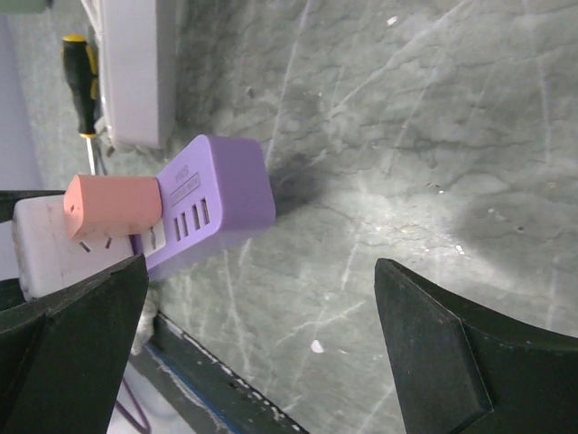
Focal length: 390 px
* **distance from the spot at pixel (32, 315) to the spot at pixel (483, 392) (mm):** 95
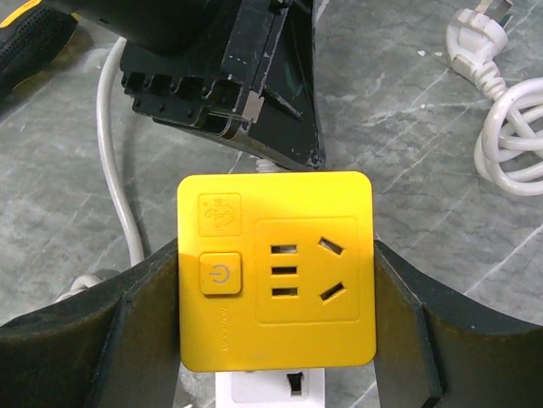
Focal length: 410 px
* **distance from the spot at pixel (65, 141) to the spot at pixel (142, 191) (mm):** 58
